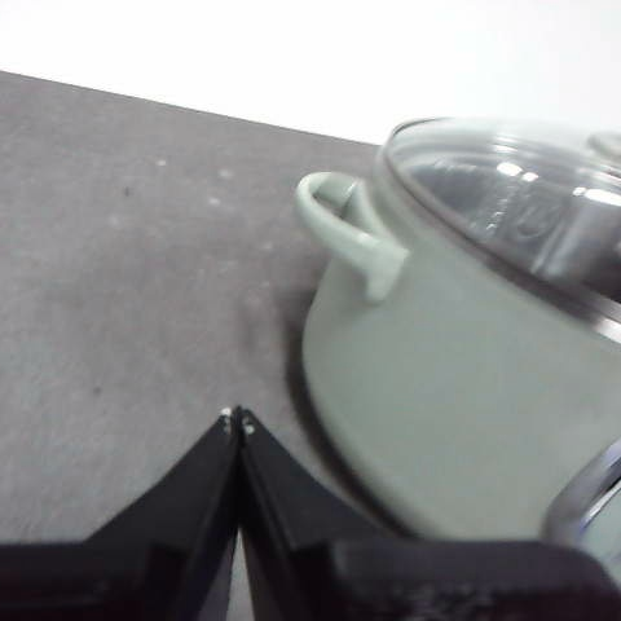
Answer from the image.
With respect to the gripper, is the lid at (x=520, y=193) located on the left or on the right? Right
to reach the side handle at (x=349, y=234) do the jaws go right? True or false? True
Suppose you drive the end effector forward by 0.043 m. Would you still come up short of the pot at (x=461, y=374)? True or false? True
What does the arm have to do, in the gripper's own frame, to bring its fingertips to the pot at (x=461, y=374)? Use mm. 83 mm to the right, then 27 mm down, then 82 mm forward
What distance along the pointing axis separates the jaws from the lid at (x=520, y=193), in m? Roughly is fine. About 0.24 m
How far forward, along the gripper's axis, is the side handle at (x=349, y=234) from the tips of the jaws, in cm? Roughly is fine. About 12 cm
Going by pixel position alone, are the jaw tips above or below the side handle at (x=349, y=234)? Below
